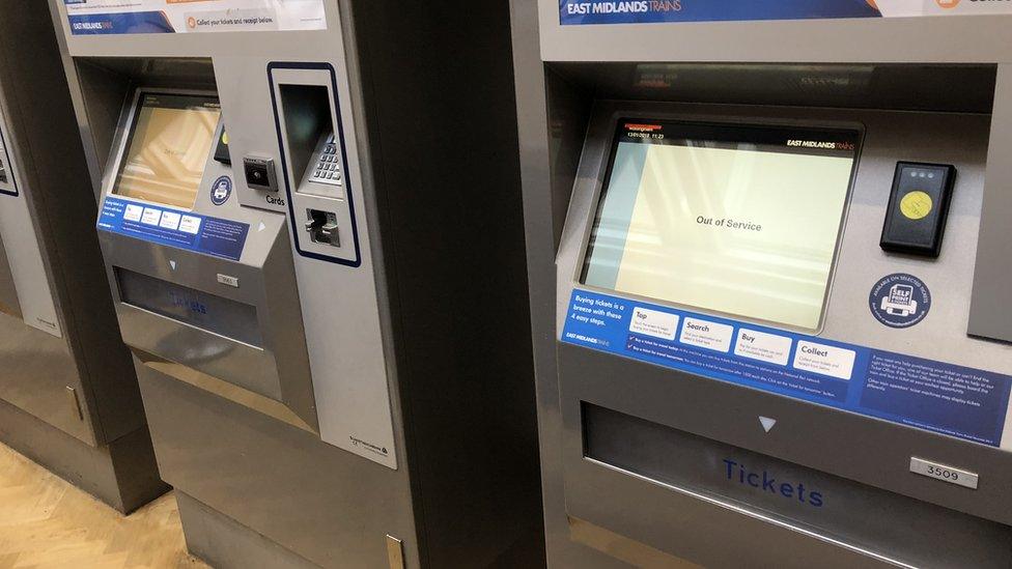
depth reading for the screen bezel at (717, 125) (m) = 1.50
depth reading for the screen showing out of service at (724, 217) (m) = 1.48
depth reading for point (770, 207) (m) = 1.46
